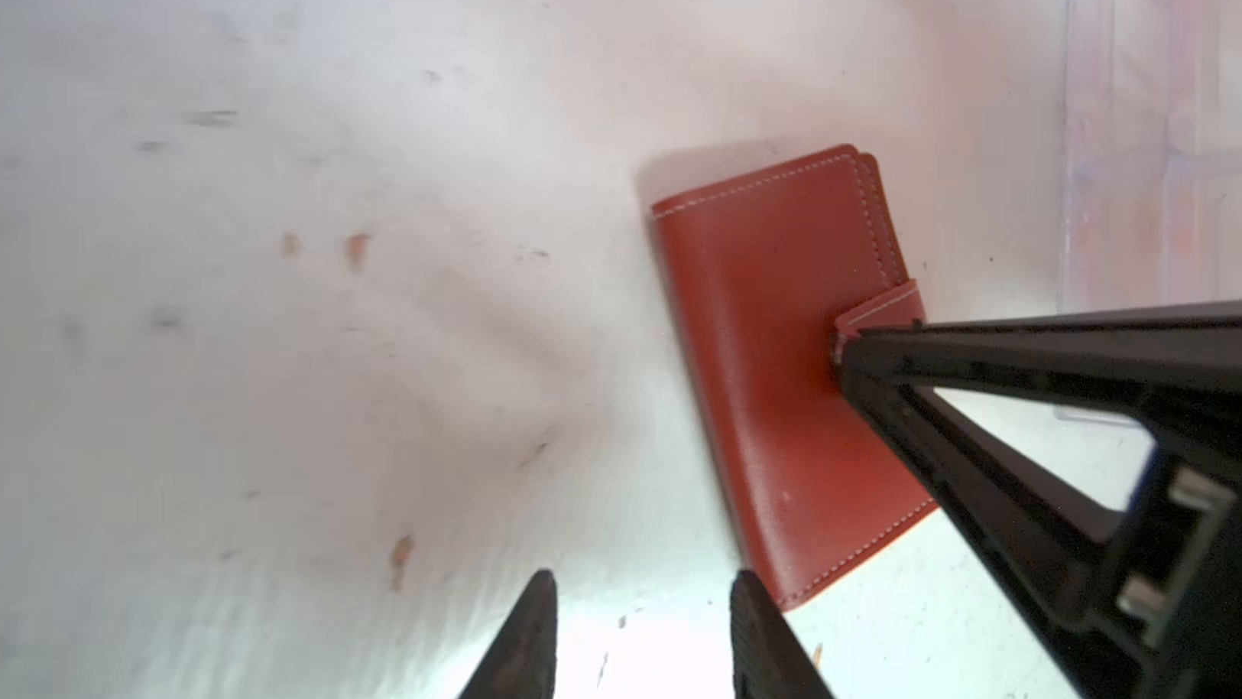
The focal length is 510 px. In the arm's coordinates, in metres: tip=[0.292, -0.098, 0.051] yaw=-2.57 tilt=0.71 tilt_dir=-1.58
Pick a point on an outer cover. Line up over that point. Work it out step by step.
Outer cover: at (779, 245)
Where the gripper would land: (581, 545)
Offset right in the picture ≈ 0.053 m
Offset up in the picture ≈ 0.073 m
Picture right, in the arm's axes = (cos(yaw), sin(yaw)) = (cos(-2.57), sin(-2.57)) = (-0.841, -0.541)
Picture up, in the arm's axes = (-sin(yaw), cos(yaw)) = (0.541, -0.841)
Move = offset right · picture right + offset up · picture up = 0.053 · (-0.841, -0.541) + 0.073 · (0.541, -0.841) = (-0.005, -0.090) m
New position = tip + move = (0.292, -0.098) + (-0.005, -0.090) = (0.287, -0.188) m
Length of the move = √((-0.005)² + (-0.090)²) = 0.090 m
Lined up before the move (within 0.02 m)? 0.090 ≥ 0.02, so no
